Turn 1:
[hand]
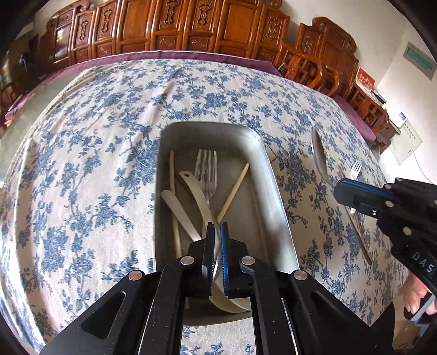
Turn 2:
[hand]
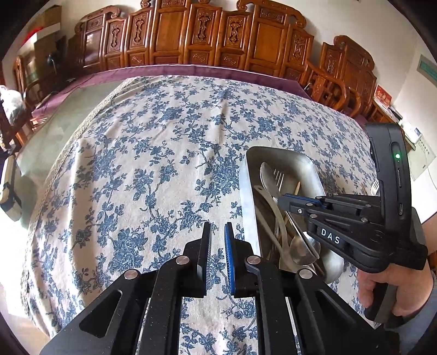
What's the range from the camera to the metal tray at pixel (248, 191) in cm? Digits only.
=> 20.9
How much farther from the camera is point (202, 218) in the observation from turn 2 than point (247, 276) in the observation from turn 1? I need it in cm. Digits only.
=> 15.8
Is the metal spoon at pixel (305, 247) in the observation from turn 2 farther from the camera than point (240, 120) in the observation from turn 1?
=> Nope.
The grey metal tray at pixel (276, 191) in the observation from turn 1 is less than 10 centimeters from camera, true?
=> Nope.
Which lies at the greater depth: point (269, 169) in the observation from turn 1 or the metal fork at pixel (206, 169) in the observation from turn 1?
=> metal fork at pixel (206, 169) in the observation from turn 1
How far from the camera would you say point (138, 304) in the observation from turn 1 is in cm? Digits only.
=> 5.1
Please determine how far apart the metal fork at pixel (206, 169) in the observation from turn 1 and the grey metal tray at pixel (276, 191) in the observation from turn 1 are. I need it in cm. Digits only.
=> 9.4
